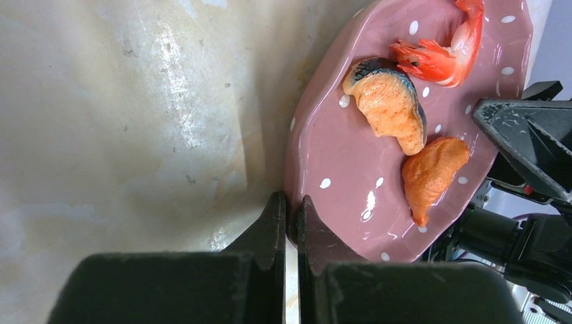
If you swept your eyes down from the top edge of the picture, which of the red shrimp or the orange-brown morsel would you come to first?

the red shrimp

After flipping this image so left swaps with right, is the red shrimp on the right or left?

left

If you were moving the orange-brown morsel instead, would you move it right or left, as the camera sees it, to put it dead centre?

left

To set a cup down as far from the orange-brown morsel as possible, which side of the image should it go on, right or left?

left

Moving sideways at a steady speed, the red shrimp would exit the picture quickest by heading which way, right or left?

right

